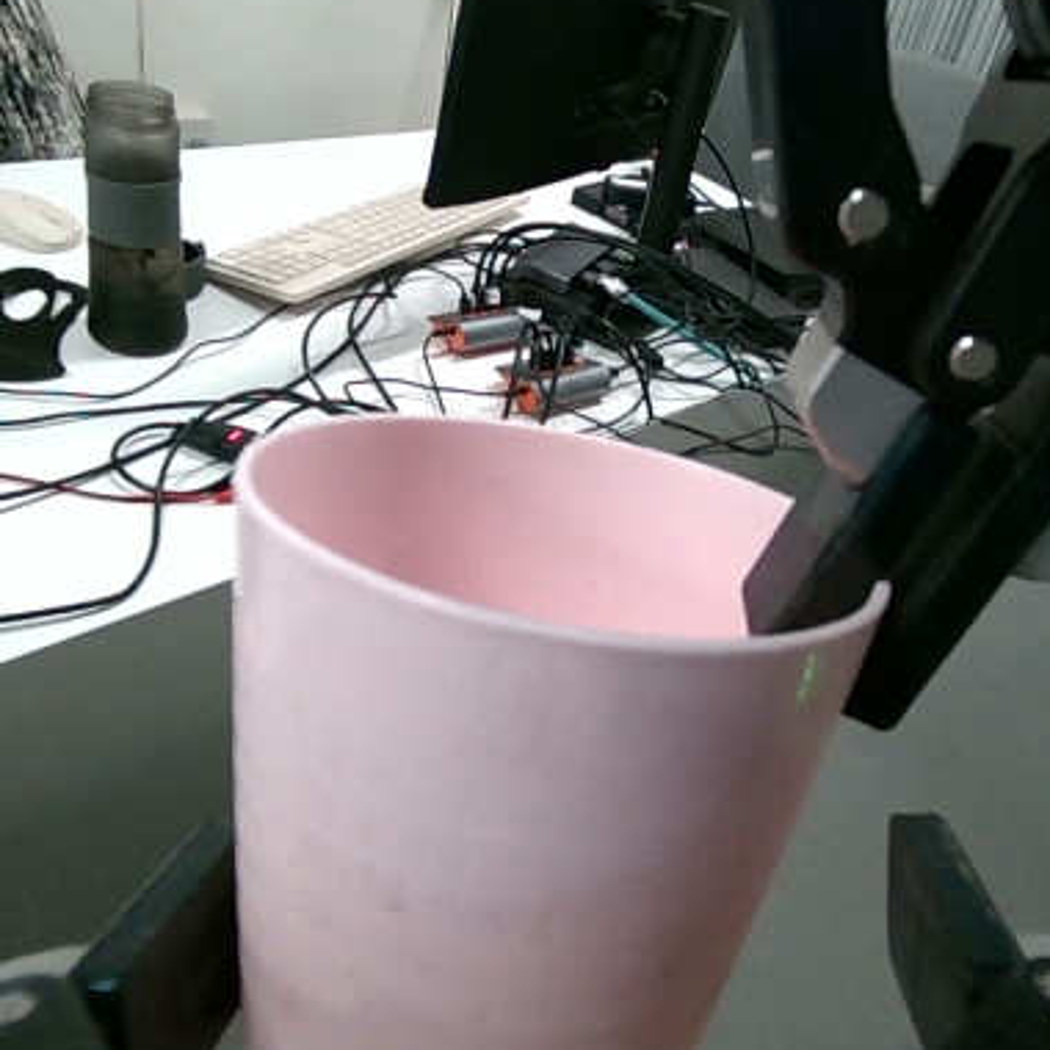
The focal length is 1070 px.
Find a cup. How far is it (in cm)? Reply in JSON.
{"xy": [504, 750], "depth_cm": 10.4}
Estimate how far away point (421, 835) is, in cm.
10.9
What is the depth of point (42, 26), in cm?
140.5
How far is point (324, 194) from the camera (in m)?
1.245
